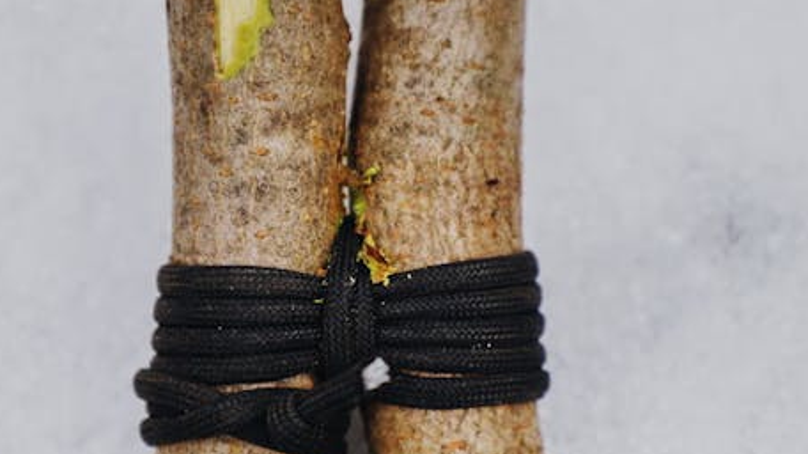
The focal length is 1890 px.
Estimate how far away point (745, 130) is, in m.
0.530
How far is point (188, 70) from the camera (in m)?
0.441
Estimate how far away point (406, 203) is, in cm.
44.5
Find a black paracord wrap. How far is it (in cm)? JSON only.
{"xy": [335, 344], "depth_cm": 43.6}
